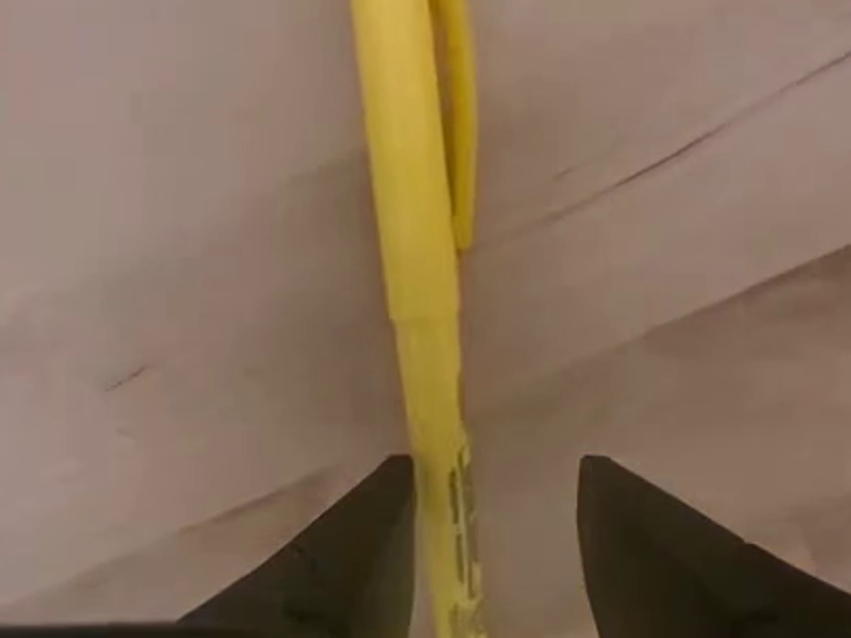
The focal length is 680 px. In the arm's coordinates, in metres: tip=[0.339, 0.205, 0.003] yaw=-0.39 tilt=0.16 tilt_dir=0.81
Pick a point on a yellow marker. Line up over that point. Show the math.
Yellow marker: at (423, 168)
Where the gripper would land: (491, 461)
Error right in the picture ≈ -0.013 m
Error up in the picture ≈ 0.049 m
Picture right, in the arm's axes = (cos(yaw), sin(yaw)) = (cos(-0.39), sin(-0.39)) = (0.925, -0.380)
Picture up, in the arm's axes = (-sin(yaw), cos(yaw)) = (0.380, 0.925)
Move = error right · picture right + error up · picture up = -0.013 · (0.925, -0.380) + 0.049 · (0.380, 0.925) = (0.007, 0.050) m
Target = tip + move = (0.339, 0.205) + (0.007, 0.050) = (0.346, 0.255) m
Distance to move = √(0.007² + 0.050²) = 0.050 m
Lined up to begin with (within 0.02 m)? 0.050 ≥ 0.02, so no
